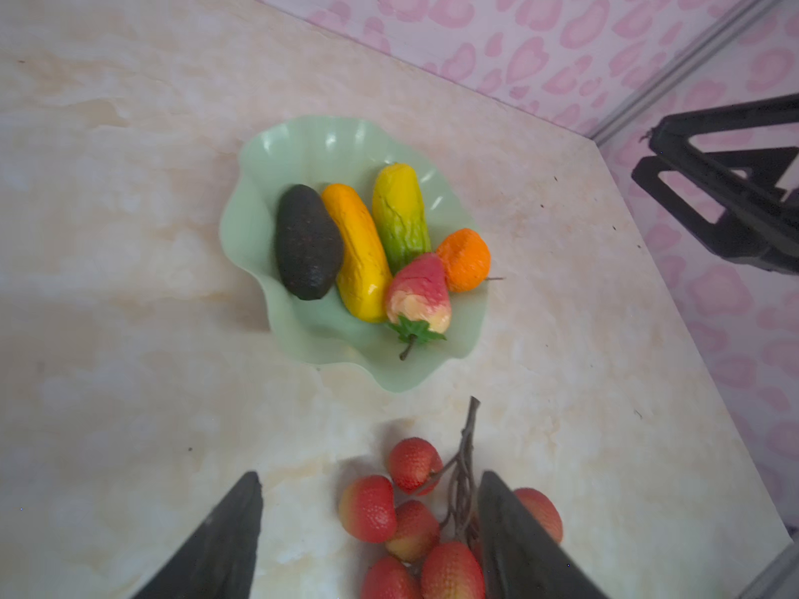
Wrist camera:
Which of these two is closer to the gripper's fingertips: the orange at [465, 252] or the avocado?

avocado

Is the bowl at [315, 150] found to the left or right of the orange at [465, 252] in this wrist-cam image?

left

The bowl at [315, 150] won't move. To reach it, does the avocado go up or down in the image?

up

